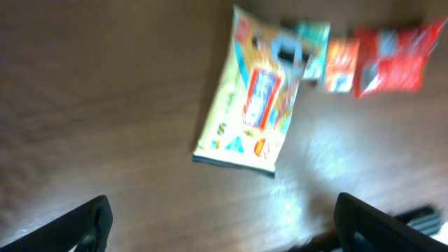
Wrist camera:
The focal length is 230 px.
[request] does the gripper need to shift left to line up with the red bag @ (395, 50)
Return a boolean.
[reply] False
[request] Am I supposed to move up or down in my camera frame to point at the red bag @ (395, 50)?
[reply] Up.
[request] Along the approach direction, how far is the red bag @ (395, 50) past the fingertips (cm)?
[reply] Around 30.3 centimetres.
